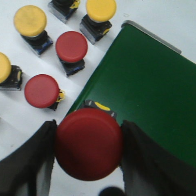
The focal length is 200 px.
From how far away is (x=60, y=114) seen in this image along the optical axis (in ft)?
0.956

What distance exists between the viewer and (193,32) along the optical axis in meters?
0.340

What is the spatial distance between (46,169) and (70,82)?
0.684ft

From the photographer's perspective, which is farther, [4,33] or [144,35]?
[4,33]

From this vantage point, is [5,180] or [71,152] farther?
[71,152]

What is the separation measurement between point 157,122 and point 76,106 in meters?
0.097

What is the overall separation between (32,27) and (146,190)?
0.208 m

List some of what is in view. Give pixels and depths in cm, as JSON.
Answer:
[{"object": "red button", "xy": [89, 142], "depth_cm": 11.1}]

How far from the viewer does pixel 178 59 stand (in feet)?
0.829

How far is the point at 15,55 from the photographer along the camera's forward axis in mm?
292

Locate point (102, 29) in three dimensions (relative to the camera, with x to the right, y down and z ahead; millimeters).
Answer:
(6, -94, 275)

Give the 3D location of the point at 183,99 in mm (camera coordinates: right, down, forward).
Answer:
(103, 2, 248)

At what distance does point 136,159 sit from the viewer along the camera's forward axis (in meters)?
0.095

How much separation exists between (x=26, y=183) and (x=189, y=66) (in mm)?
241

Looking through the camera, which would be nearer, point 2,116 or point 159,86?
point 159,86

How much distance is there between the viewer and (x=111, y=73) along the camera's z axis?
238 millimetres

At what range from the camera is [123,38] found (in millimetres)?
246

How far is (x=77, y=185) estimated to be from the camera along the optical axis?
0.283 meters
